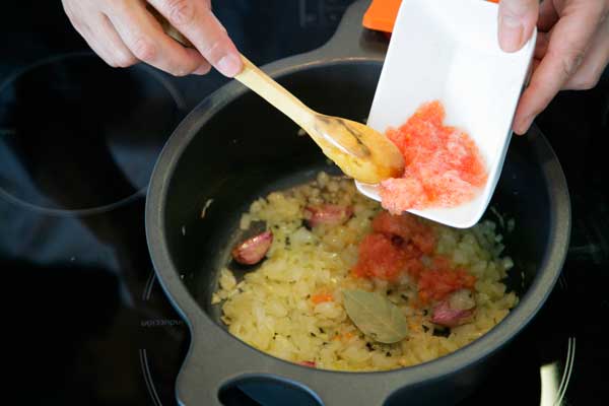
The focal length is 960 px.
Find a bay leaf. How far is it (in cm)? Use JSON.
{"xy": [376, 316], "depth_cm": 58.7}
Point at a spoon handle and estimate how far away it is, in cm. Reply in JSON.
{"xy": [275, 93], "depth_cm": 55.6}
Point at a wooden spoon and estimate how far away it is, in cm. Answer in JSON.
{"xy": [332, 132], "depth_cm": 56.0}
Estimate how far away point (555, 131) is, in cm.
65.2
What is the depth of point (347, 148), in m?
0.558
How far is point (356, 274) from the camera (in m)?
0.631
